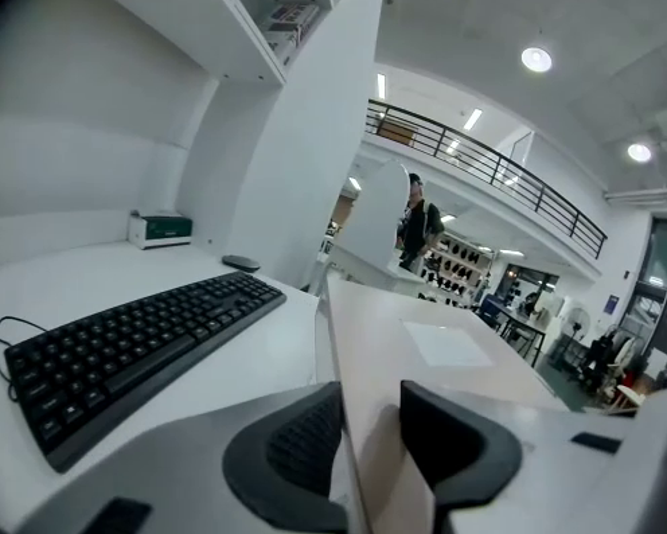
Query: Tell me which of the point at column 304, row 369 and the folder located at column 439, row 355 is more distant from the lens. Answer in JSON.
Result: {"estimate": "point at column 304, row 369"}
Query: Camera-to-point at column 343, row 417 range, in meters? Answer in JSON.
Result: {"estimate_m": 0.097}
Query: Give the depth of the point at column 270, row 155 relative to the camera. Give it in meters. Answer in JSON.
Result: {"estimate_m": 0.591}
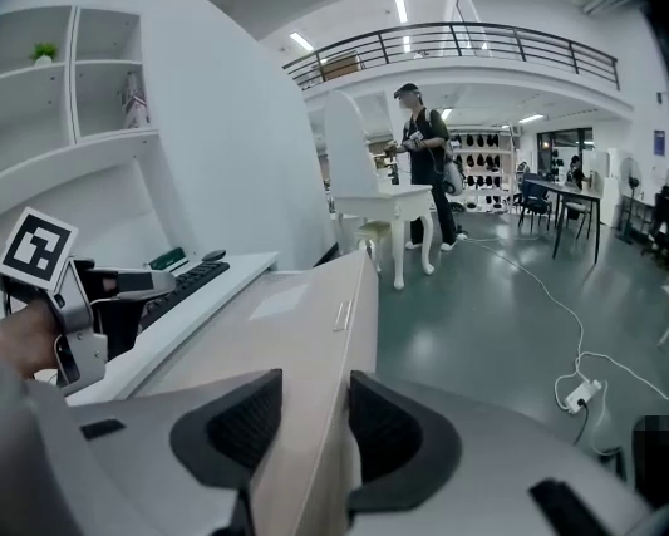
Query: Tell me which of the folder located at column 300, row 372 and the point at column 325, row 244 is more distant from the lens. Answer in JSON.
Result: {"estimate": "point at column 325, row 244"}
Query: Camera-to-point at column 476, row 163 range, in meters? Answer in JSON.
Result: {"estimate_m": 3.173}
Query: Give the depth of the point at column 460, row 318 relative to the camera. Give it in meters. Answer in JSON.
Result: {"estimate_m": 1.144}
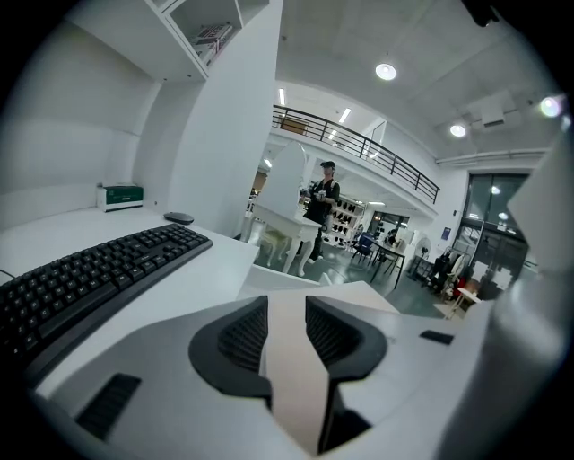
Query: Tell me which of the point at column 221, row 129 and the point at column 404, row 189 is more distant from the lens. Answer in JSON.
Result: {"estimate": "point at column 404, row 189"}
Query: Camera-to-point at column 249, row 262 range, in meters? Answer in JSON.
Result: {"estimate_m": 0.327}
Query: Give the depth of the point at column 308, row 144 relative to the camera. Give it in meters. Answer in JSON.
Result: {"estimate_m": 3.546}
